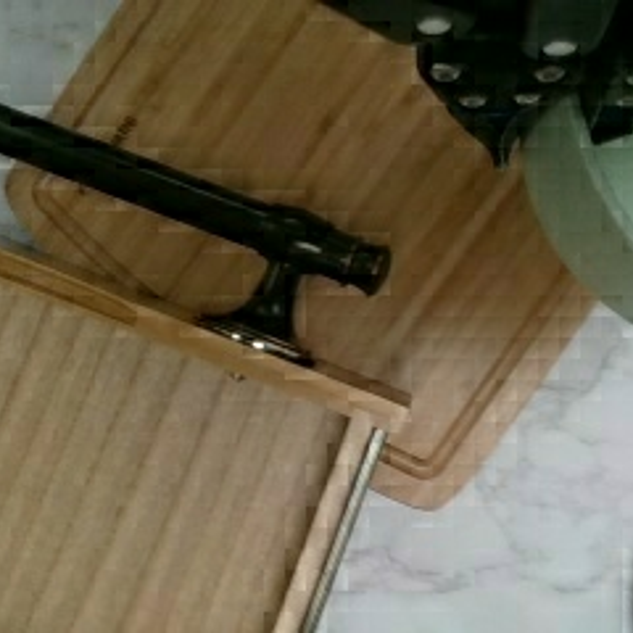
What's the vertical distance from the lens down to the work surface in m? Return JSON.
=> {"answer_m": 0.443}
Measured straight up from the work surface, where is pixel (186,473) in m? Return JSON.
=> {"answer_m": 0.031}
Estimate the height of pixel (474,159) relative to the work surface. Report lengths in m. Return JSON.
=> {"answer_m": 0.020}
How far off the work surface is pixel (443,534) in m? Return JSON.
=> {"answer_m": 0.000}
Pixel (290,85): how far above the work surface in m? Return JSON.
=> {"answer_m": 0.020}
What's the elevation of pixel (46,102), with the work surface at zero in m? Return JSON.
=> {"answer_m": 0.000}
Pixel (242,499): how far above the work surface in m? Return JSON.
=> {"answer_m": 0.032}
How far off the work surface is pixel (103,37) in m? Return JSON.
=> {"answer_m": 0.020}
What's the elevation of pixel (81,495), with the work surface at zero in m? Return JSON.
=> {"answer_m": 0.029}
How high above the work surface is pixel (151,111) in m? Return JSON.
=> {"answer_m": 0.020}
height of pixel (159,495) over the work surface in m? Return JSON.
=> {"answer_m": 0.030}
